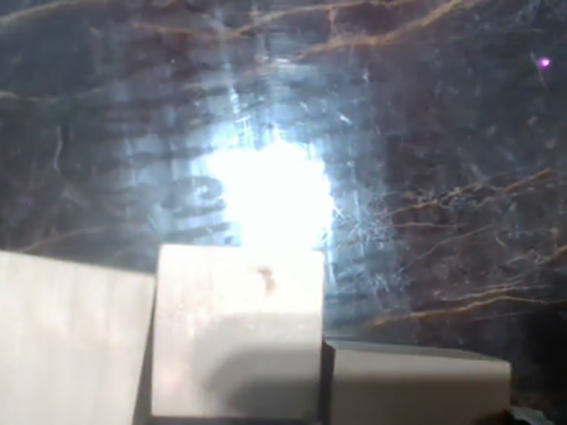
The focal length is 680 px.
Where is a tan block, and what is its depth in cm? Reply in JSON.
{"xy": [417, 395], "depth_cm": 17.8}
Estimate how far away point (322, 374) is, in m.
0.20
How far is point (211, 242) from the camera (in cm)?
24.4
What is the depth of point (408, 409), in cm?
17.9
